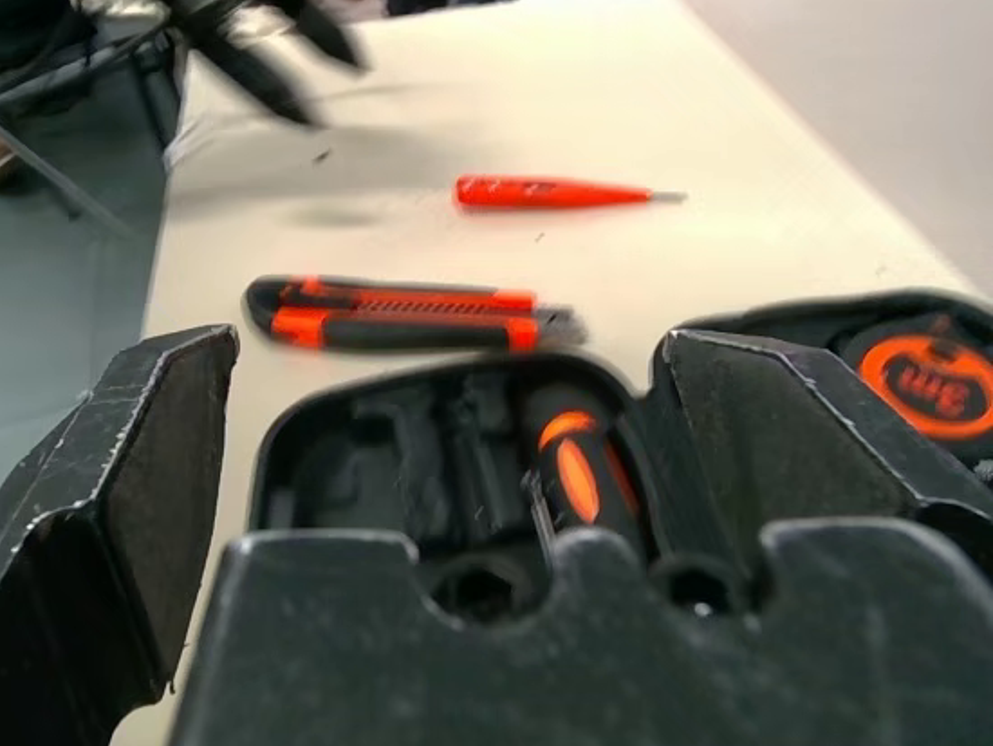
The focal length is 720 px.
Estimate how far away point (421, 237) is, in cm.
38.4
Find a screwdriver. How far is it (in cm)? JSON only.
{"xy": [477, 192], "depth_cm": 38.7}
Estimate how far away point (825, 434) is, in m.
0.07
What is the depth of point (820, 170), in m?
0.39
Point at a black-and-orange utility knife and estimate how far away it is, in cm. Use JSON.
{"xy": [304, 313], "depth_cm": 33.4}
